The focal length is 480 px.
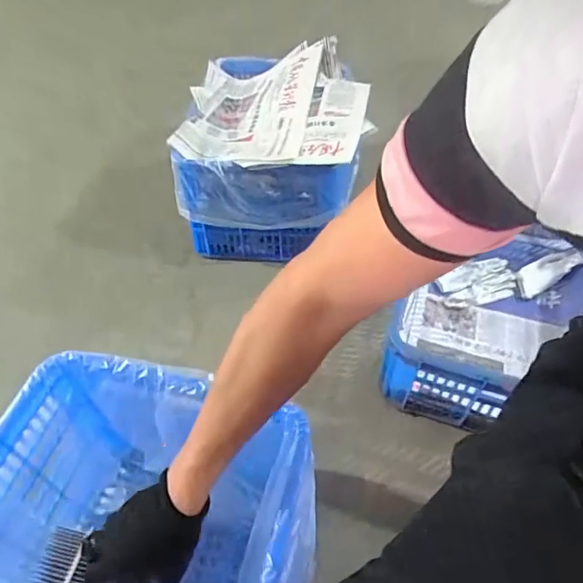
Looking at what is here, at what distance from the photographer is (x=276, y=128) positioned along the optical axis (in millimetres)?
1006

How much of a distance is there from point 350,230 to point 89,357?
16.00 inches

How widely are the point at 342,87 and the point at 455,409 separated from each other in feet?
2.231

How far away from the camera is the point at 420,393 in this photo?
31.57 inches

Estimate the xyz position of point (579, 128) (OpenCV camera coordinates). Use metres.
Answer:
(0.123, -0.070, 0.203)

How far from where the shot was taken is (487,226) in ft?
0.933

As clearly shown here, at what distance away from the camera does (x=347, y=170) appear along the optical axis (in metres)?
0.918

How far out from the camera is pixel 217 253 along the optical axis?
3.680ft

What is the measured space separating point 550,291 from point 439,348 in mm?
298

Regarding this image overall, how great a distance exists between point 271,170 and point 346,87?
0.916 ft

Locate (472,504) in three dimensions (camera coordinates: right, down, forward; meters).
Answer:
(0.122, 0.144, 0.322)

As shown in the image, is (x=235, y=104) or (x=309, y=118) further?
(x=235, y=104)

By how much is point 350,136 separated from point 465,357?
0.486m

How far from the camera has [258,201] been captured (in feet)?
3.122

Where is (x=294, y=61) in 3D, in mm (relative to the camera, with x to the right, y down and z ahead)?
(6, -526, 1089)

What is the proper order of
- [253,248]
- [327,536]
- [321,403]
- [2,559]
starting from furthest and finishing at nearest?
[253,248] > [321,403] > [327,536] > [2,559]

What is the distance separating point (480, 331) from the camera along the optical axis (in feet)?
3.097

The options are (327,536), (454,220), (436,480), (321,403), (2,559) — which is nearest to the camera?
(454,220)

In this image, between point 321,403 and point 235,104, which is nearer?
point 321,403

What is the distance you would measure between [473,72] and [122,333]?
859 millimetres

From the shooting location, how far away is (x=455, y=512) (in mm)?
319

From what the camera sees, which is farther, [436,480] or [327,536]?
[436,480]

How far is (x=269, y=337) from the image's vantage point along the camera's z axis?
16.22 inches
